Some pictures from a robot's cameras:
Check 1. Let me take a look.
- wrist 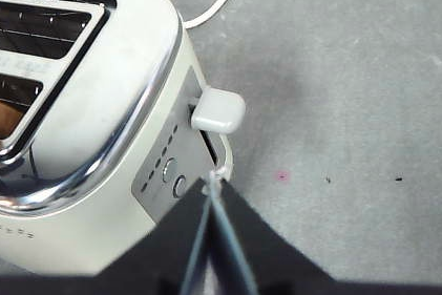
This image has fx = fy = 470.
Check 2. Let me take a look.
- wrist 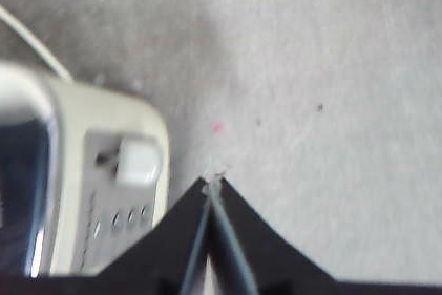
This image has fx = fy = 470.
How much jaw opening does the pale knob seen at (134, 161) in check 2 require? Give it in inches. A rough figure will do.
1 inch.
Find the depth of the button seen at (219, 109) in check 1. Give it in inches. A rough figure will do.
11 inches.
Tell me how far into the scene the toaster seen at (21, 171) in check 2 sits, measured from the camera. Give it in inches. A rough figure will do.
10 inches.
